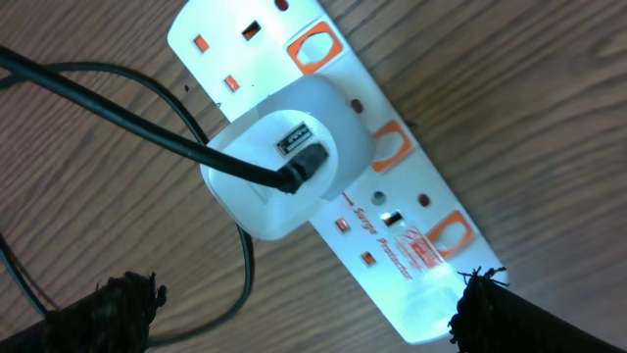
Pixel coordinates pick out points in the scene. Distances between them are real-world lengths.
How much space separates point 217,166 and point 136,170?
0.14 meters

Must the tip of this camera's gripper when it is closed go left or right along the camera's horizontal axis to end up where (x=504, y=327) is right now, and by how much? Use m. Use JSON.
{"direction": "right", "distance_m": 0.047}

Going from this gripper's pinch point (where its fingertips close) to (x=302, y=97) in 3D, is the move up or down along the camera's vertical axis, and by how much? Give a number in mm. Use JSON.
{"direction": "up", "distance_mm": 62}

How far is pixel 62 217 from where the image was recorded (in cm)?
21.5

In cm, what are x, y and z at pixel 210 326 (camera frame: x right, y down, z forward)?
(-7.0, 10.6, 22.1)

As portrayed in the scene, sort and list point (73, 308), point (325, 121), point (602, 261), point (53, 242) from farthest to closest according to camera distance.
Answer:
1. point (53, 242)
2. point (602, 261)
3. point (325, 121)
4. point (73, 308)

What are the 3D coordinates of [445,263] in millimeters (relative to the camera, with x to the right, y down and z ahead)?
(66, 43, 155)

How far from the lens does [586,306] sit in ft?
0.58

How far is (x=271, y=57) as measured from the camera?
0.14 metres

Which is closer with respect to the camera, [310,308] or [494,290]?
[494,290]

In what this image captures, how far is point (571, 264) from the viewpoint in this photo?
0.567 ft

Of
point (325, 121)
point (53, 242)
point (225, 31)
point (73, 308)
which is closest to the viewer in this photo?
point (73, 308)

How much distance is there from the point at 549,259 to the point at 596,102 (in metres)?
0.09

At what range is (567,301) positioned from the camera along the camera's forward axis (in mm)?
179

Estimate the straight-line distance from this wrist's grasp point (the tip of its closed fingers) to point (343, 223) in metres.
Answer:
0.07

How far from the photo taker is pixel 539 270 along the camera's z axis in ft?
0.58

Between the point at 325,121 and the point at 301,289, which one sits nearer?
the point at 325,121

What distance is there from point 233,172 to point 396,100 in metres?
0.11

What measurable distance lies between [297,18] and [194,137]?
0.09 metres

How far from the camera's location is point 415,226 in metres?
0.15

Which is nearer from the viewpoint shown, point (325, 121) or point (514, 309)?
point (514, 309)

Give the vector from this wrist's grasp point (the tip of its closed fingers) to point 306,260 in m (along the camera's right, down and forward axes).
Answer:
(-0.003, 0.018, 0.101)

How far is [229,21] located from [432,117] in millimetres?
107

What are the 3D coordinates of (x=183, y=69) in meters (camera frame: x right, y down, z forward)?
(-0.069, -0.058, 0.173)

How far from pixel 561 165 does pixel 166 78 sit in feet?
0.70

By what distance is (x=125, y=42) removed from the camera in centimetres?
17.4

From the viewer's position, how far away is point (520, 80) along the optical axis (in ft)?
0.49
